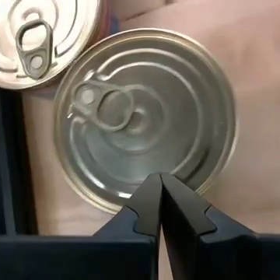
how much further forward from the gripper tips to the silver tin @ (145,117)
(in mm) -> 32
am I lined up on the silver tin @ (145,117) to within 10 mm -> Nope
